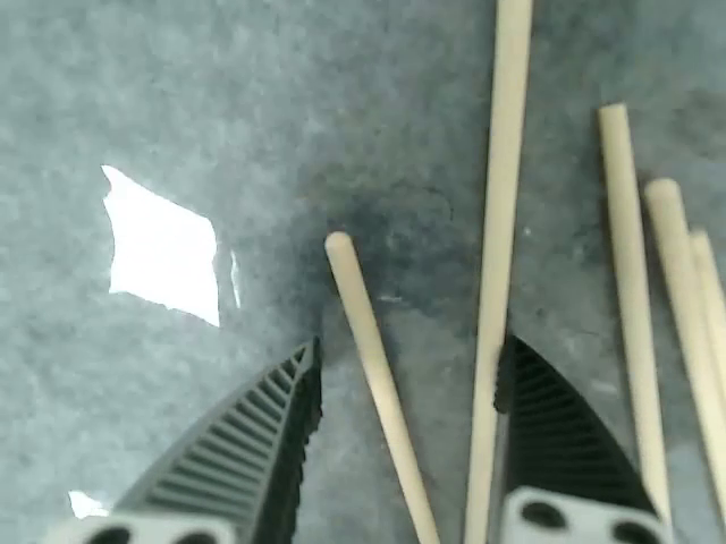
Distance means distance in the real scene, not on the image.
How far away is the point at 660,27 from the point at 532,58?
22 mm

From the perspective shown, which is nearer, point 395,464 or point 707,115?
point 707,115

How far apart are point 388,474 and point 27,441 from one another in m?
0.104

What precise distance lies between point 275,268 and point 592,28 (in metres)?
0.078

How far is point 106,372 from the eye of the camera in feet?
0.440

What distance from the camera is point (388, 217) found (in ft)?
0.361

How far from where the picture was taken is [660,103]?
0.096 metres

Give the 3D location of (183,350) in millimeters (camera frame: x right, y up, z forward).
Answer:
(-43, -21, 129)

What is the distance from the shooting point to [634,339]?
4.50 inches

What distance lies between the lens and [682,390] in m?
0.122

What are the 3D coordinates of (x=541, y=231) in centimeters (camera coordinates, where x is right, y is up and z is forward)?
(4.0, 0.8, 11.0)

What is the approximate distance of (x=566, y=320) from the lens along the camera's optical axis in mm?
120

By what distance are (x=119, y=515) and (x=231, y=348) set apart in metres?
0.055

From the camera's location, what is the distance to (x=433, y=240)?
0.112 meters

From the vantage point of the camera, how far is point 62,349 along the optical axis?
131 millimetres

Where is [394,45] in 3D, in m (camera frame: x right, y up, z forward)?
(0.008, 0.041, 0.095)

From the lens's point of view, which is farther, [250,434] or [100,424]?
[100,424]

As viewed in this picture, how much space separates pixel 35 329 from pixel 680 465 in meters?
0.168

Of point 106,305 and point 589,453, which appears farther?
point 106,305

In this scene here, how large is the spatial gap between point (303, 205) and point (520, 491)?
67 millimetres

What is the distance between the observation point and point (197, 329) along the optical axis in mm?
126
